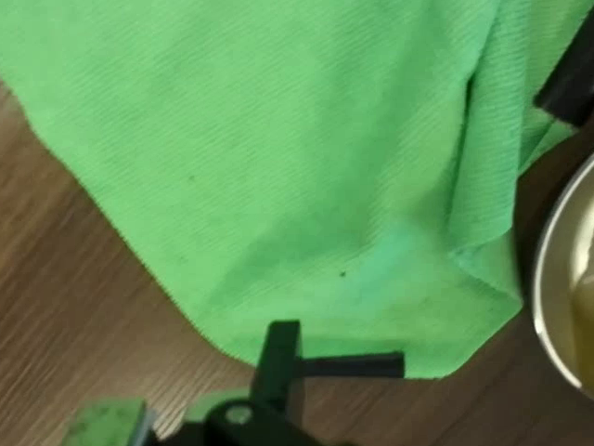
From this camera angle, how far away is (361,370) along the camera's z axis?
281 mm

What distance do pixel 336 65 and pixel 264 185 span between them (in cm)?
5.2

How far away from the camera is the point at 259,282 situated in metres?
0.27

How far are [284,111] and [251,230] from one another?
4.8 centimetres

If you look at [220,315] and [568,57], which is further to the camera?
[220,315]

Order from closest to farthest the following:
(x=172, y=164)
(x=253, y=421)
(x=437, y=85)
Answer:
1. (x=253, y=421)
2. (x=437, y=85)
3. (x=172, y=164)

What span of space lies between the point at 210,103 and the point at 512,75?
0.358ft

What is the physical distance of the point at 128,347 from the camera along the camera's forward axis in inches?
11.58

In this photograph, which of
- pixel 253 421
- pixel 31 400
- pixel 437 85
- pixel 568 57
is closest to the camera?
pixel 253 421

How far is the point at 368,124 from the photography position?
10.04 inches

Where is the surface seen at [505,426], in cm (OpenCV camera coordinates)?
(9.5, 9.4, 29.9)

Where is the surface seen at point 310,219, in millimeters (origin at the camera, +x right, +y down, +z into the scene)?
(6, -1, 264)

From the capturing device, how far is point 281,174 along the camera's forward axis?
0.866 ft

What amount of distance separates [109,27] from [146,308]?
0.358 ft

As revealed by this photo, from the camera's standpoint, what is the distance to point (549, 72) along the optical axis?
24.1 centimetres

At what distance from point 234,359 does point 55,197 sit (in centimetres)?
9.6

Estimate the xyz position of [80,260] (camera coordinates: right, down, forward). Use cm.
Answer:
(-8.5, 1.5, 28.2)

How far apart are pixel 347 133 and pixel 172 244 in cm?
8.2

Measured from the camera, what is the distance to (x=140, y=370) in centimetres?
29.8

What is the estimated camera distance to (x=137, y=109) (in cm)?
26.2

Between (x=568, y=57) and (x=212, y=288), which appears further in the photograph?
(x=212, y=288)

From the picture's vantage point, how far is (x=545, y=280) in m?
0.26

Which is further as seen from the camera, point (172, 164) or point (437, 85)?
point (172, 164)
